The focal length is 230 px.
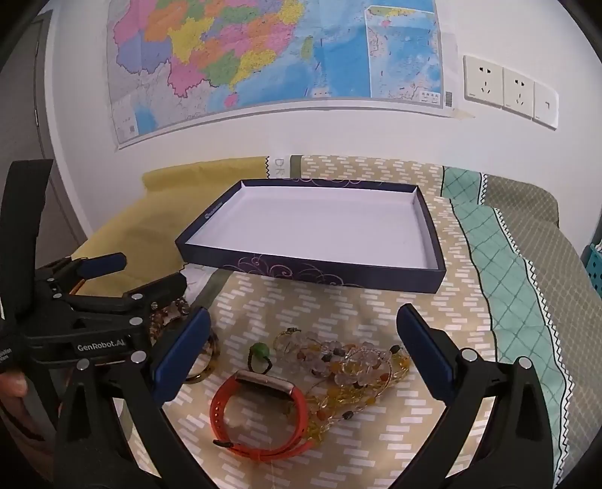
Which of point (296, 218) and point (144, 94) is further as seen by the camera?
point (144, 94)

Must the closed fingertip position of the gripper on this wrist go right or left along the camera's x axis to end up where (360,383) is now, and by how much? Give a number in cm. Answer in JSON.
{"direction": "right", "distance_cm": 4.3}

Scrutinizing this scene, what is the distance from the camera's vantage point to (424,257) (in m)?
0.240

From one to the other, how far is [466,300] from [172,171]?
2.359ft

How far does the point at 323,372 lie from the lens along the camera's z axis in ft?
0.531

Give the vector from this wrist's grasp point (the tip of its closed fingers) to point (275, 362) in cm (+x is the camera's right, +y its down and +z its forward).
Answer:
(-2.4, 6.4, 4.3)

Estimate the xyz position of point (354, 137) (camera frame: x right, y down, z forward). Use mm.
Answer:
(101, -207, 418)

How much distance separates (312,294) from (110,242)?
42.7 cm

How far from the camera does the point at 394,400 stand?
0.134m

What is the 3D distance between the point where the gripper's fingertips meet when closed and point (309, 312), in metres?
0.086

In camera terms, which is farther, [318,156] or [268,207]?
[318,156]

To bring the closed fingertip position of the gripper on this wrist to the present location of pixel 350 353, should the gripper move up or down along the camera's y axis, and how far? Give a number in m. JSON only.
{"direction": "down", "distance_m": 0.055}

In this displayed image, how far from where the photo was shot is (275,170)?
0.486 meters

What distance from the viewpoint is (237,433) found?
0.121 meters

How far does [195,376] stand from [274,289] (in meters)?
0.120

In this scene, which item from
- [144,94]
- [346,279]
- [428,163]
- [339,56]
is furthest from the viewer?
[144,94]

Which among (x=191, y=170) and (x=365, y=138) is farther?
(x=191, y=170)

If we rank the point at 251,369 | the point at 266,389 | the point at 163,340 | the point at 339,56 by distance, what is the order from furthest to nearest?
the point at 339,56
the point at 251,369
the point at 266,389
the point at 163,340

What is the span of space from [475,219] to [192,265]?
0.409m

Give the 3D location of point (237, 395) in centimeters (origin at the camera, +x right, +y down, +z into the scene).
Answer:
(-5.2, 12.1, 14.8)

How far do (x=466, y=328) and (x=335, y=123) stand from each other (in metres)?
0.411

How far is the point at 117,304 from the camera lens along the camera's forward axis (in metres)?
0.108

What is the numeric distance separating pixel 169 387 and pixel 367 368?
14.8 centimetres

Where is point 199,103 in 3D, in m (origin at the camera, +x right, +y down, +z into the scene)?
(-0.256, -0.340, 0.453)

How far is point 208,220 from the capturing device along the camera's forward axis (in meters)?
0.323

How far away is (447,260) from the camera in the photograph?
23.3cm

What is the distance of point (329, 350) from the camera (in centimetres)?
17.6
